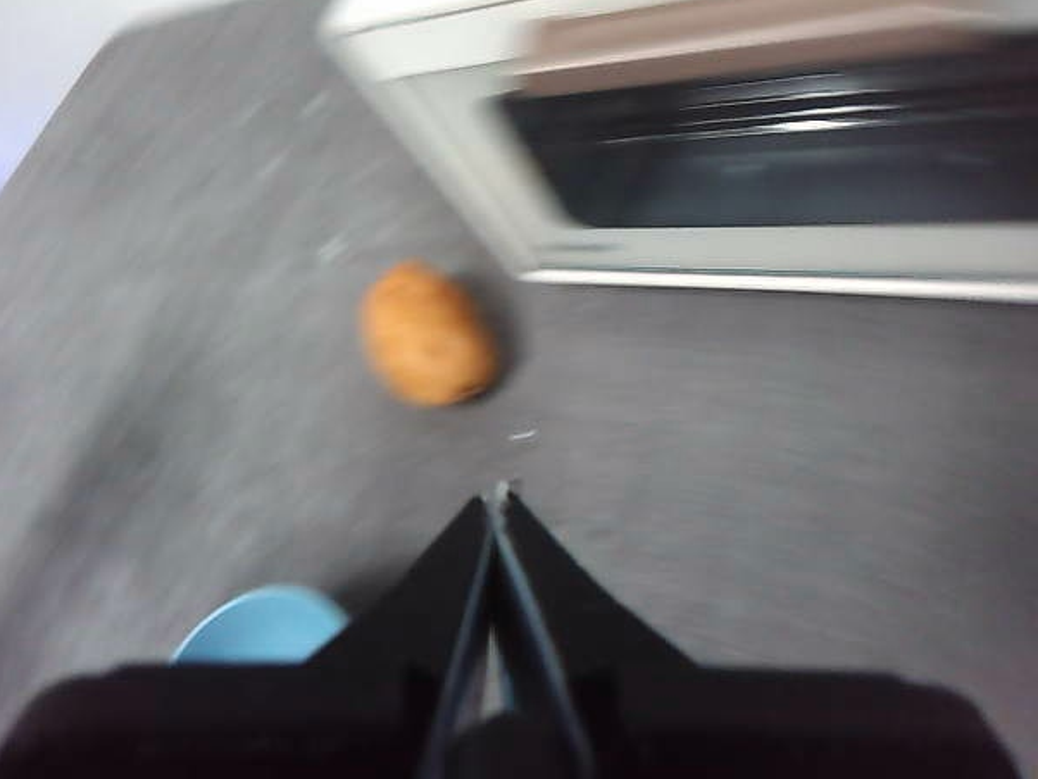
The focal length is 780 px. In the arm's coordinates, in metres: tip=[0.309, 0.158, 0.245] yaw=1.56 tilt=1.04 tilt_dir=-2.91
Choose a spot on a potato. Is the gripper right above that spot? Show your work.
Potato: pixel (430, 336)
Going straight down, the gripper lands at: (710, 744)
Offset right in the image ≈ -0.105 m
Offset up in the image ≈ 0.189 m
Image right, in the arm's axes = (cos(yaw), sin(yaw)) = (cos(1.56), sin(1.56)) = (0.011, 1.000)
Image up, in the arm's axes = (-sin(yaw), cos(yaw)) = (-1.000, 0.011)
Move = offset right × image right + offset up × image up = -0.105 × (0.011, 1.000) + 0.189 × (-1.000, 0.011) = (-0.190, -0.103) m
Target = tip + move = (0.309, 0.158) + (-0.190, -0.103) = (0.119, 0.055) m
Distance to move = √((-0.190)² + (-0.103)²) = 0.216 m
Lined up (within 0.02 m)? 0.216 ≥ 0.02, so no
